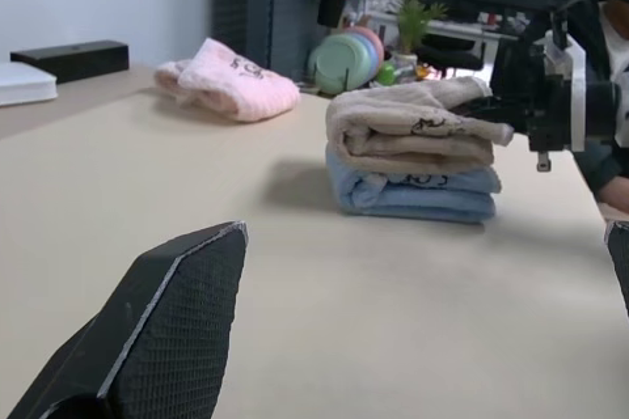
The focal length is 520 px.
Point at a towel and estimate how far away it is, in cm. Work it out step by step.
Position in the image: (397, 127)
Edge pixels: (327, 138), (489, 122)
Span in the image = sqrt((489 - 327)^2 + (138 - 122)^2) = 163 px
True span: about 13.4 cm
Depth = focal length * true span / span in the image = 520 * 13.4 / 163 = 42.7 cm
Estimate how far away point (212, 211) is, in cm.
41.0
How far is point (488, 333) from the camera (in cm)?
31.3
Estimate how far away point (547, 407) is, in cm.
26.3
